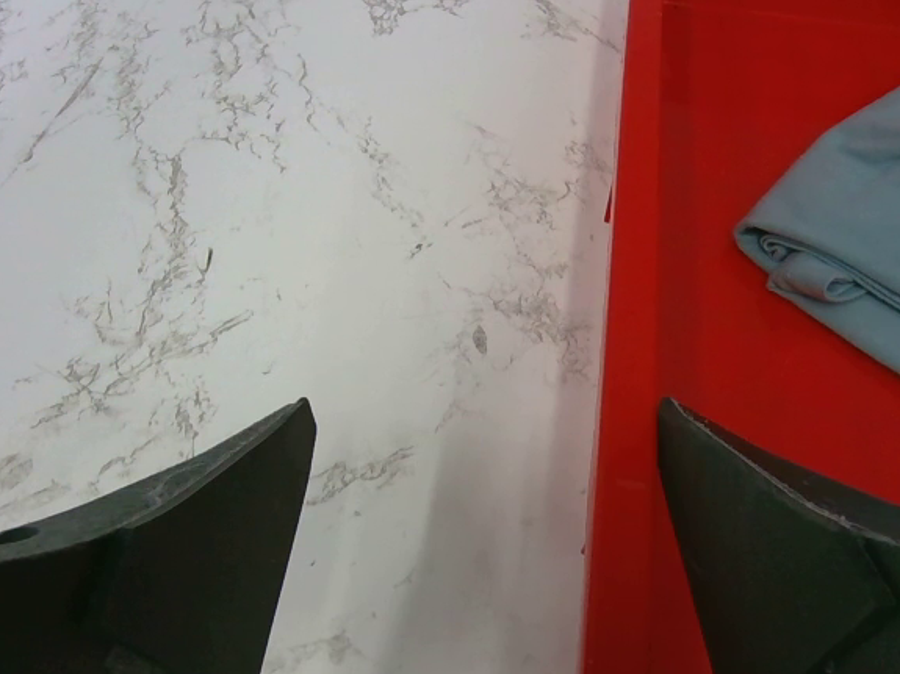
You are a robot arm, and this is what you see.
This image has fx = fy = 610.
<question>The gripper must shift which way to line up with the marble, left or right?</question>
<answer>Left for the marble.</answer>
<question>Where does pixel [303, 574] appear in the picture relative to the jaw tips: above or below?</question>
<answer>Pixel [303, 574] appears below the jaw tips in the picture.</answer>
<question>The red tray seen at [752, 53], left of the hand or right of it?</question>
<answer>Easy: right.</answer>
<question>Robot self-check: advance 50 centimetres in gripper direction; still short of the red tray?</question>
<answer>No</answer>
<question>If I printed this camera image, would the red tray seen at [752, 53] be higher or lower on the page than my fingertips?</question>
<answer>In the camera image, the red tray seen at [752, 53] appears higher than the fingertips.</answer>
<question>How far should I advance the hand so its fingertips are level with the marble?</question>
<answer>Roughly 17.0 centimetres.</answer>
